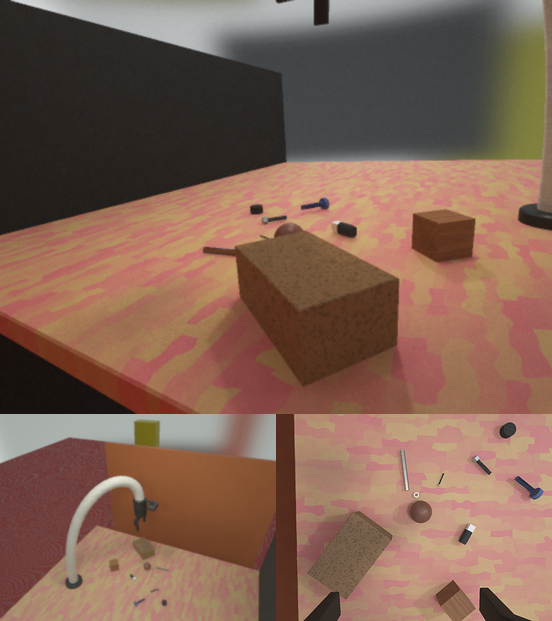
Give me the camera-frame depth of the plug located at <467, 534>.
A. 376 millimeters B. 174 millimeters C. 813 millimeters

A

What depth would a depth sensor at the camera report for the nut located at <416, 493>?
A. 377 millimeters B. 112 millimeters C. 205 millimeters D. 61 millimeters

A

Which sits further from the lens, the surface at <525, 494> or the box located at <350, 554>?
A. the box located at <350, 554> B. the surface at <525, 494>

B

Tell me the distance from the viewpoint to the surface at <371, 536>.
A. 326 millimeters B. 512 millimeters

A

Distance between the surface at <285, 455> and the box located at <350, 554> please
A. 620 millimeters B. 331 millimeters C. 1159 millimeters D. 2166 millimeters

A

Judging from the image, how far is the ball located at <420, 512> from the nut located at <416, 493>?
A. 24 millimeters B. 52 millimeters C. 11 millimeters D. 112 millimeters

B

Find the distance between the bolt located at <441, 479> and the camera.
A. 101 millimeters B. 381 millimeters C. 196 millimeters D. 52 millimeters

B

